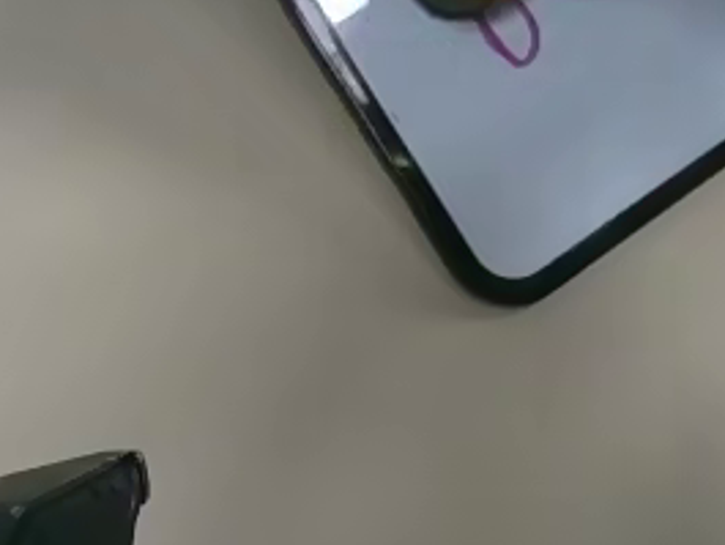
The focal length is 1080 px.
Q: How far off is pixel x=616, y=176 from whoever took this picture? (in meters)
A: 0.201 meters
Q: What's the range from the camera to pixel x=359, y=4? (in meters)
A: 0.189 meters
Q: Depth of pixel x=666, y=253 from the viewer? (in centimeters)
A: 20.5 centimeters
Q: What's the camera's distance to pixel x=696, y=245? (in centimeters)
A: 20.6 centimeters
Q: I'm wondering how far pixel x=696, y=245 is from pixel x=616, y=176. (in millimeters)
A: 22 millimeters
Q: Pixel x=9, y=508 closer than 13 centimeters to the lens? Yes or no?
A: yes
